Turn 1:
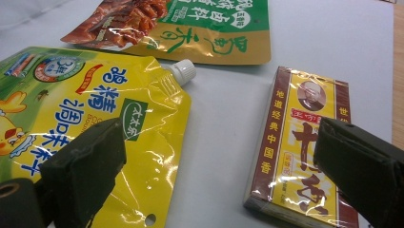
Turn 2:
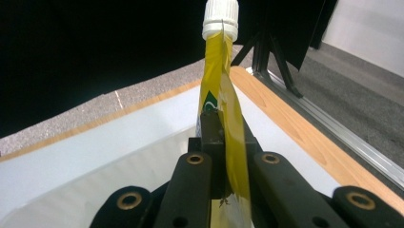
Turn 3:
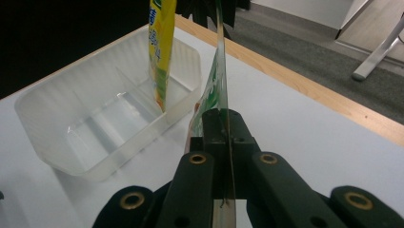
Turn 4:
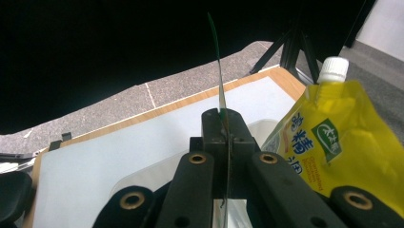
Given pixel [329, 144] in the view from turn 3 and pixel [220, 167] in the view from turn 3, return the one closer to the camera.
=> Pixel [220, 167] in the view from turn 3
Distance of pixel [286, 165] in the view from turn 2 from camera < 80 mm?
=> Yes
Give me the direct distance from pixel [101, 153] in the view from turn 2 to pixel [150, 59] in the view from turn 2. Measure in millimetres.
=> ~974 mm
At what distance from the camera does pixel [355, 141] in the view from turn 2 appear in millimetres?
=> ~1026 mm
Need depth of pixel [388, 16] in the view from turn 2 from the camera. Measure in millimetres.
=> ~1143 mm
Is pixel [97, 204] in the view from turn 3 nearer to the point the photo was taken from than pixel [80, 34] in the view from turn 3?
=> Yes
